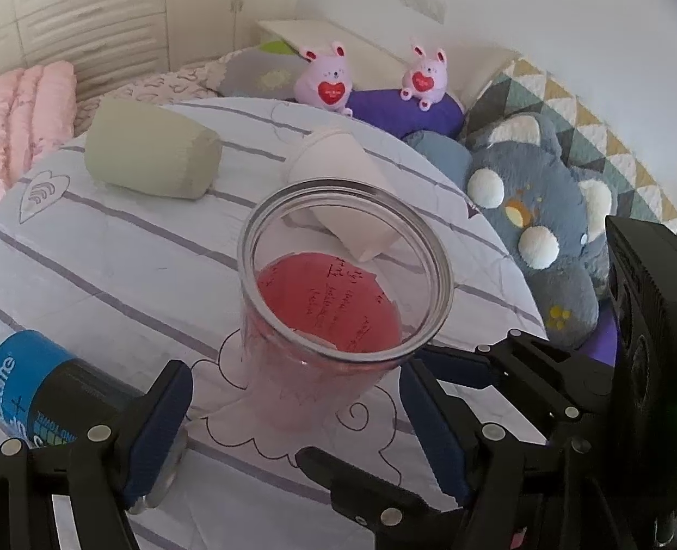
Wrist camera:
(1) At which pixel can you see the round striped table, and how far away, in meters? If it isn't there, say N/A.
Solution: (94,266), 0.206 meters
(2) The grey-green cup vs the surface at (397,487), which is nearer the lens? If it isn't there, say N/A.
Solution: The closer one is the surface at (397,487).
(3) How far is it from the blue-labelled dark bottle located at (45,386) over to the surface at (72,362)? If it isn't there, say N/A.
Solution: ~0.024 meters
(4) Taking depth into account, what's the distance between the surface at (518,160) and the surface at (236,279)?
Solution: 0.714 meters
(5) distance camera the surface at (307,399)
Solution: The depth is 0.118 meters.
